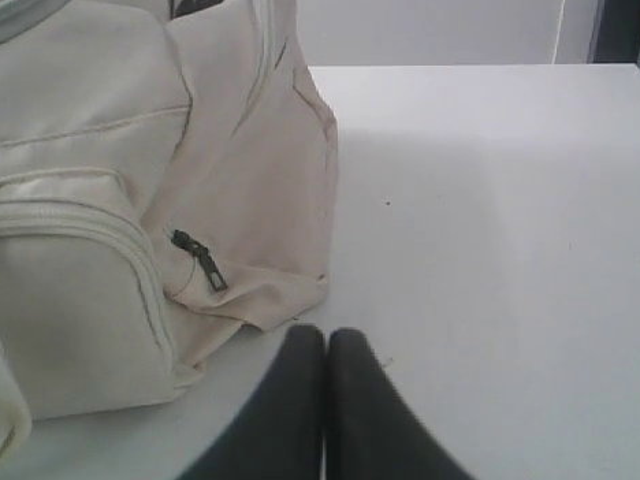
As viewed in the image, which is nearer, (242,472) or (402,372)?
(242,472)

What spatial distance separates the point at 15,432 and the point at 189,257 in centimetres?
10.4

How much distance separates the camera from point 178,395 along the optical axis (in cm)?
34.3

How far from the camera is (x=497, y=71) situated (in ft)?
2.245

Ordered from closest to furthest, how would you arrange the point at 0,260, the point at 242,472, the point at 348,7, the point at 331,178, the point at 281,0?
1. the point at 242,472
2. the point at 0,260
3. the point at 281,0
4. the point at 331,178
5. the point at 348,7

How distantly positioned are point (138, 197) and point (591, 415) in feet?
0.780

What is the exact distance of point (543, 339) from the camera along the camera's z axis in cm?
37.4

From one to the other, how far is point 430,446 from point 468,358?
0.296 m

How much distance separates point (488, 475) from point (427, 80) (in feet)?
1.475

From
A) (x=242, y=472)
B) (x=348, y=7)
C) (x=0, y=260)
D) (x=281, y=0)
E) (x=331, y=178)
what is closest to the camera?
(x=242, y=472)

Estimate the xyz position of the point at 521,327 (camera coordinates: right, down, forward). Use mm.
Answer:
(113, 49, 382)

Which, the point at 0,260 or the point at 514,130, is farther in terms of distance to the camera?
the point at 514,130

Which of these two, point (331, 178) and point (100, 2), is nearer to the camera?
point (100, 2)

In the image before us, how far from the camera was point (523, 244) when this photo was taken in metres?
0.445

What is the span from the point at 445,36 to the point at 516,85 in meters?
0.449

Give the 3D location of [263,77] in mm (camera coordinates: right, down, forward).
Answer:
(-24, -69, 283)

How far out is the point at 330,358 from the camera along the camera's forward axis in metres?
0.102

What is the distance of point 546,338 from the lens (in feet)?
1.229

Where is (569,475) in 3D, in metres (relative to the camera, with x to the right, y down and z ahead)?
(0.111, 0.104, 0.307)

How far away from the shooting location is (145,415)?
344 millimetres

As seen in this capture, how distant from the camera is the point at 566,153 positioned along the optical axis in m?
0.541

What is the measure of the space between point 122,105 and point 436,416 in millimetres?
207

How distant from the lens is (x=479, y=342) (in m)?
0.373
